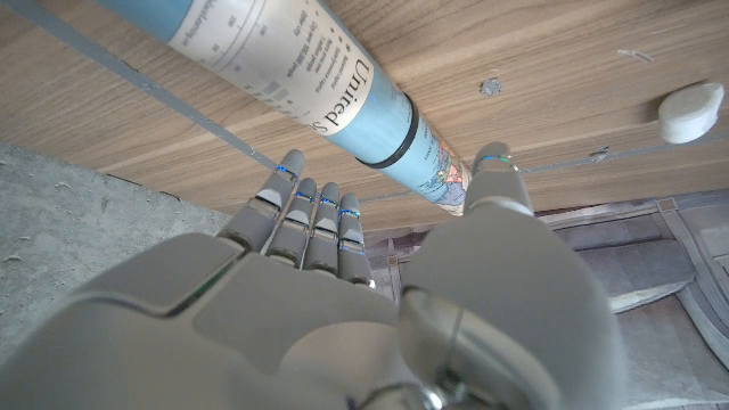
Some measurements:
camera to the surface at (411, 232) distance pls About 72.3 centimeters.
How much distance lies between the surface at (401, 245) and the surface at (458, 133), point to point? About 46.4 centimeters.
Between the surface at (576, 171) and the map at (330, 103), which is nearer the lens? The map at (330, 103).
